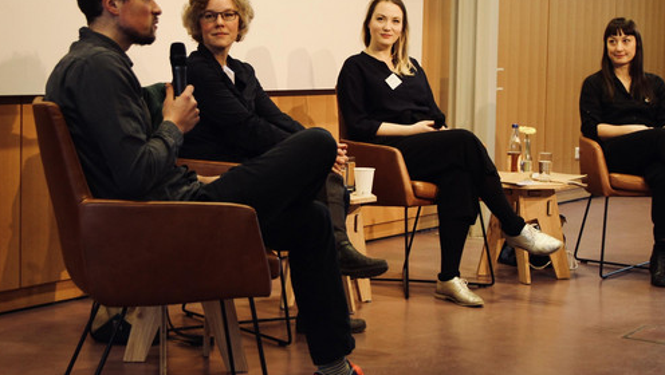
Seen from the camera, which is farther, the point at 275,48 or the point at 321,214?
the point at 275,48

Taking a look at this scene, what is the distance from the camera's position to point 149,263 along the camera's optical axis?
8.66 ft

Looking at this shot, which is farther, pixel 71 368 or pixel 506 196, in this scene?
pixel 506 196

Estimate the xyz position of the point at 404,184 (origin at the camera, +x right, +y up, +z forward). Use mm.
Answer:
(306, 15, 4555)

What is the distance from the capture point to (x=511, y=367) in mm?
3517

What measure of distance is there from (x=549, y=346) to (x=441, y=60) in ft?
9.48

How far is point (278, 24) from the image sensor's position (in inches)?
202

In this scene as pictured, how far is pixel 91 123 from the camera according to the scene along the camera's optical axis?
2658 millimetres

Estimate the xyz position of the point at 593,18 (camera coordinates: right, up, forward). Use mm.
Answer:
(1979, 1287, 8065)

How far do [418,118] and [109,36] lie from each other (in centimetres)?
229

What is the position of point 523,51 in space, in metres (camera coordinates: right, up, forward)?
(1.29, 0.92, 7.17)

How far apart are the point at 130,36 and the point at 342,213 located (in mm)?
1315

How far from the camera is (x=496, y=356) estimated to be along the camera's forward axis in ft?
12.0

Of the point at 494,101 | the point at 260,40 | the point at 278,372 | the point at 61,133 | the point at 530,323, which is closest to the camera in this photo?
the point at 61,133

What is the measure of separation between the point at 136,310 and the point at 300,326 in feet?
1.99

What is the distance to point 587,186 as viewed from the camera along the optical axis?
17.5 ft

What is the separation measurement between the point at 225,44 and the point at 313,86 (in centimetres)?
139

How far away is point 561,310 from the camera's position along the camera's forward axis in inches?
174

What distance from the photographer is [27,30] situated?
3.97 m

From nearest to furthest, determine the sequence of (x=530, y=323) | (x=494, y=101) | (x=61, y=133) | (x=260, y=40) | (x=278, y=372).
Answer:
1. (x=61, y=133)
2. (x=278, y=372)
3. (x=530, y=323)
4. (x=260, y=40)
5. (x=494, y=101)

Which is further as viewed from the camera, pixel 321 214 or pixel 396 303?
pixel 396 303

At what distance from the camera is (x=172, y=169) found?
2.86 meters

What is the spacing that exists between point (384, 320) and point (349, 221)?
1.48 ft
